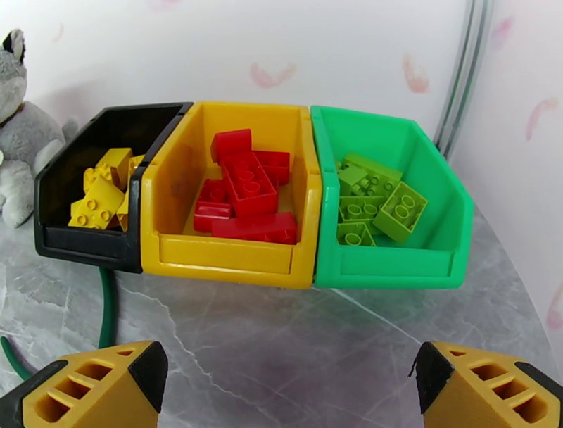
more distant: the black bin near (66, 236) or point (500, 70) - point (500, 70)
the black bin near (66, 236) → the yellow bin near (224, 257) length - 138 millimeters
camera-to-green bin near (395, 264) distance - 195 millimeters
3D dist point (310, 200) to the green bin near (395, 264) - 74 millimeters
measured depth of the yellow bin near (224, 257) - 191 millimeters
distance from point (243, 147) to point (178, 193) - 71 millimeters
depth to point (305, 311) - 210 millimeters
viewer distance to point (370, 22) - 344 millimeters
